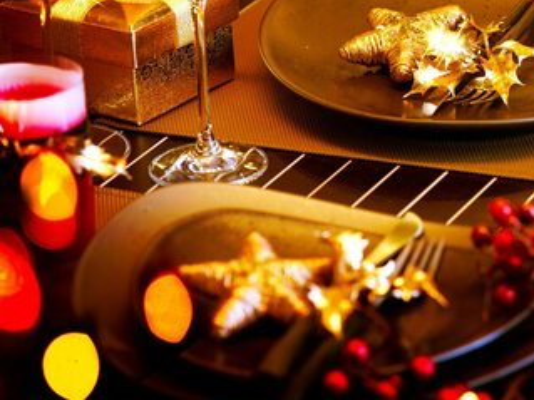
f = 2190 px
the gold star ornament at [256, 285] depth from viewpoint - 102.1 cm
